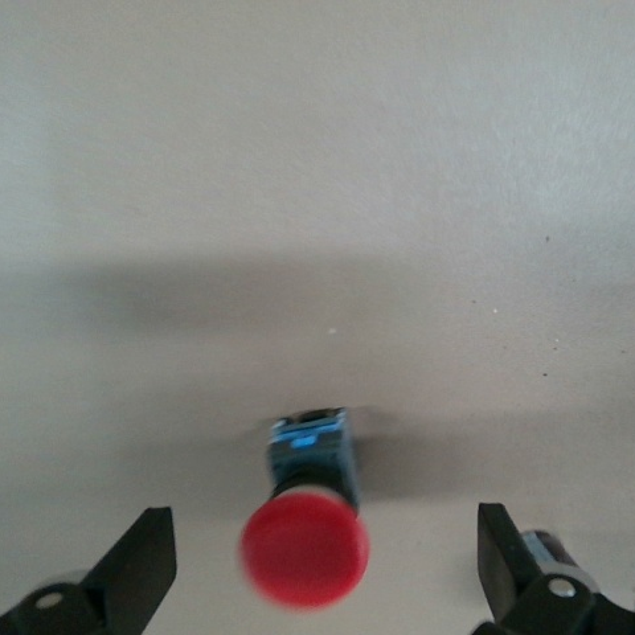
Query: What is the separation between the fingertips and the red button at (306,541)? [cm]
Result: about 1.7 centimetres
